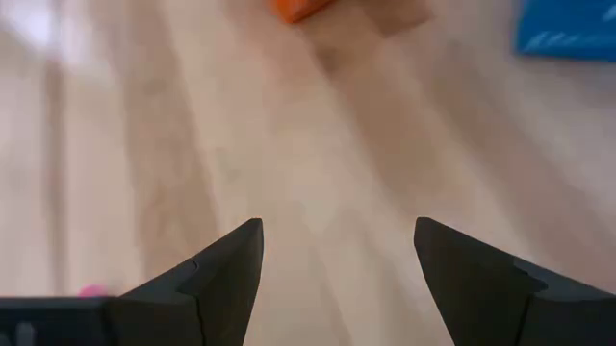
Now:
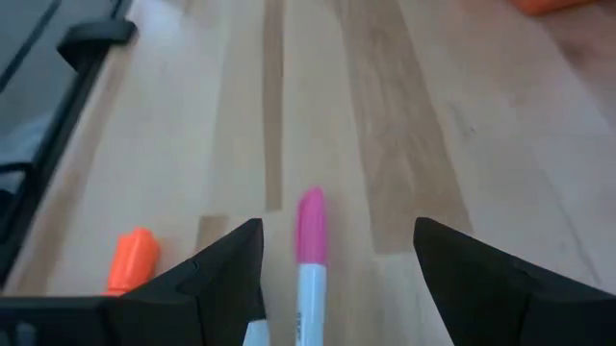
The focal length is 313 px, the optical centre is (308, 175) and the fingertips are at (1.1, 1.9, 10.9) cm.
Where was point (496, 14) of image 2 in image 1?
[261, 30]
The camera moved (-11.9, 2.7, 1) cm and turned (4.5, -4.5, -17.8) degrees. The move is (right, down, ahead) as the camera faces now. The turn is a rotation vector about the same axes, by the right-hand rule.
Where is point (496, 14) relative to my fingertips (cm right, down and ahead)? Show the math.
In image 1: (261, 30)
Lens distortion: small
Corrected for the turn = (261, 30) rotated by (-4.5, 4.5, 17.8) degrees = (328, 56)
Shift in x = 328 − 496 = -168 px
Pixels from centre = 328 − 308 = 20 px
Depth = (focal length × move right − pixels from centre × move ahead) / shift = (313 × (-11.9) − 20 × 1) / (-168) = (-3724.7 − 20) / (-168) = -3744.7 / (-168) = 22.3 cm
Right of the camera ≈ 13.5 cm
Down from the camera ≈ -11.6 cm
From the fingertips = (right, down, depth) − fingertips = (13.5, -11.6, 22.3) − (1.1, 1.9, 10.9) = (12.4, -13.5, 11.4) cm
Would closing now pinch that exact spot? no
